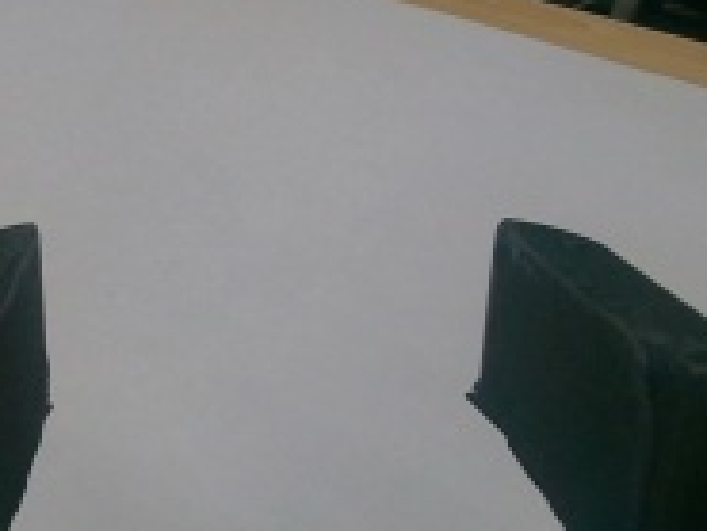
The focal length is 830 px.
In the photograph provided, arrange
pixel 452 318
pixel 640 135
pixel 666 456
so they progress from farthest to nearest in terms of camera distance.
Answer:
1. pixel 640 135
2. pixel 452 318
3. pixel 666 456

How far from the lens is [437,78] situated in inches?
14.83

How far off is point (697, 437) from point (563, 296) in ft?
0.06

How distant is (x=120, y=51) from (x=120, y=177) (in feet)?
0.33

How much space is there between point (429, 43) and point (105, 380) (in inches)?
9.67

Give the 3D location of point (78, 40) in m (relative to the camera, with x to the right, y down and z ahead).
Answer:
(-0.127, -0.105, 0.367)

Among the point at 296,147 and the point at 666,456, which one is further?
the point at 296,147

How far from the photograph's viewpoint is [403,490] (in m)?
0.21

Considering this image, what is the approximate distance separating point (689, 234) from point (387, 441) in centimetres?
14.9

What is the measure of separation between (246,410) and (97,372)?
0.141 feet

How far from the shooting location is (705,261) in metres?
0.30

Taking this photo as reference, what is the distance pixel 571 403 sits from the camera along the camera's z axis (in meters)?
0.09

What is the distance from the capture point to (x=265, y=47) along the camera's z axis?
1.246 feet

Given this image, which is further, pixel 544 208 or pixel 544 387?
pixel 544 208

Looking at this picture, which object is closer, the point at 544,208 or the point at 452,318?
the point at 452,318

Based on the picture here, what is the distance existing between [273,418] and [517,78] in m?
0.22

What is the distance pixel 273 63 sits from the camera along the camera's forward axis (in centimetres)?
37.0

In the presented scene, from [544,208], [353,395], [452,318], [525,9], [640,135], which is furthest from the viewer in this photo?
[525,9]

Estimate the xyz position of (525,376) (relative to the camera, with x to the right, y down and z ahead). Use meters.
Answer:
(0.018, 0.012, 0.096)

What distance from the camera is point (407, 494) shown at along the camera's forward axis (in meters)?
0.21

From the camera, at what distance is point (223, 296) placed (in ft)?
0.84

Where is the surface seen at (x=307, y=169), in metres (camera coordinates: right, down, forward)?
(-0.018, -0.036, 0.311)

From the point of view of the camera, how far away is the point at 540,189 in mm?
321
